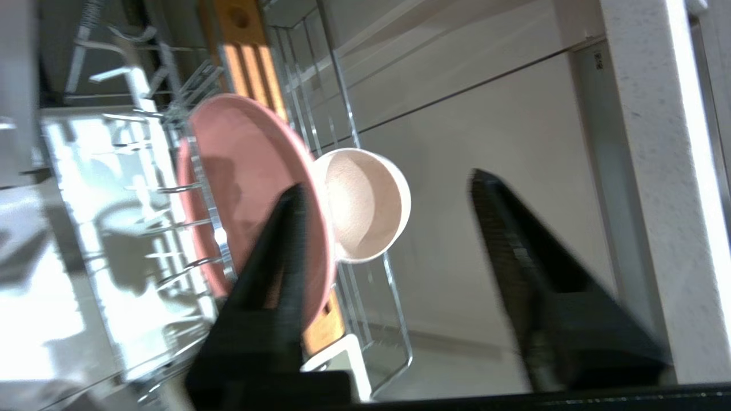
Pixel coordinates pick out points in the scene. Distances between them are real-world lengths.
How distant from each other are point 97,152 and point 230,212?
0.426 metres

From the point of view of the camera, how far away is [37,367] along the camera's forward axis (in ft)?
2.051

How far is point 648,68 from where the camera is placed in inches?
10.47

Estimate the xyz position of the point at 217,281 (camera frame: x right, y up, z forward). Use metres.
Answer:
(-0.139, -0.067, 0.349)

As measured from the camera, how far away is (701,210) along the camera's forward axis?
0.262 meters

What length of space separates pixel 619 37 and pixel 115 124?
0.714 metres

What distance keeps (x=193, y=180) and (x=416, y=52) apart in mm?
277

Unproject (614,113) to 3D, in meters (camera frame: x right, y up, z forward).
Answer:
(0.203, 0.079, 0.301)

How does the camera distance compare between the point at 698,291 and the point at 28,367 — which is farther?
the point at 28,367

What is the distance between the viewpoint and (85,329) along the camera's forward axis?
669 millimetres

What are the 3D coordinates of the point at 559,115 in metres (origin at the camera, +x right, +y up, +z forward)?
(0.175, 0.086, 0.334)

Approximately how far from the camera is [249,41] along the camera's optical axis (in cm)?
37.0

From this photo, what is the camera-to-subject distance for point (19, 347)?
0.616 metres

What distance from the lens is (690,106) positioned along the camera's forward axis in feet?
0.859

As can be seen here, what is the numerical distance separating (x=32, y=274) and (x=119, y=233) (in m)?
0.176

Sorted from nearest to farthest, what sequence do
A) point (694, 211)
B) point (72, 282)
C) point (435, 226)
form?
1. point (694, 211)
2. point (435, 226)
3. point (72, 282)

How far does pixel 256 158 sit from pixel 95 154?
45.6cm

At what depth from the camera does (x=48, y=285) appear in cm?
64.5

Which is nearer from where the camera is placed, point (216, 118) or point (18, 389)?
point (216, 118)

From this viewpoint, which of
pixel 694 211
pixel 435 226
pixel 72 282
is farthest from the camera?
pixel 72 282

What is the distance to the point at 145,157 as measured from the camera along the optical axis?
2.147 feet

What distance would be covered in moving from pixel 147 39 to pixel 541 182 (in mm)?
404

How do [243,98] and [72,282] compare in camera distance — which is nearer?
[243,98]
